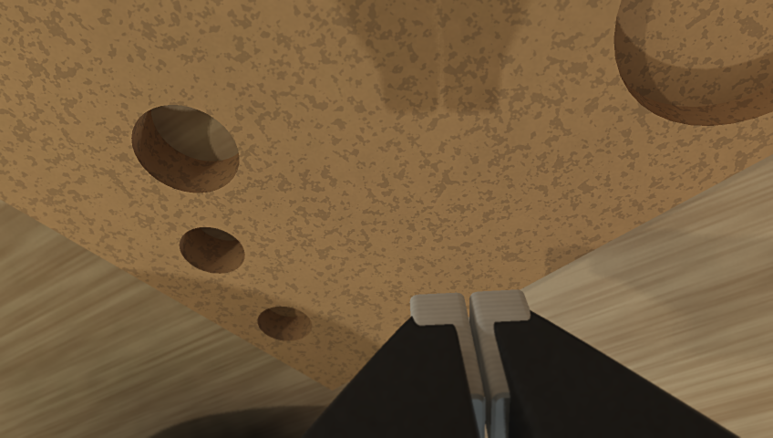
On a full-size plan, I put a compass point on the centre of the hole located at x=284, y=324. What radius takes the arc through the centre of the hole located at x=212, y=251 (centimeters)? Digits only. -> 3
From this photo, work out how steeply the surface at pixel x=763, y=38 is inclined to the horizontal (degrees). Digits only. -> 0
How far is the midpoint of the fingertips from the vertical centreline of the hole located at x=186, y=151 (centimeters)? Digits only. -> 6
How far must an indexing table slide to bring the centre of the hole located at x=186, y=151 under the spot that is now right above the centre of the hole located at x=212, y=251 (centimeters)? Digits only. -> 3
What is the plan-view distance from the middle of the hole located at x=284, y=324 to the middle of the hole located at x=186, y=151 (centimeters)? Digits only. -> 5
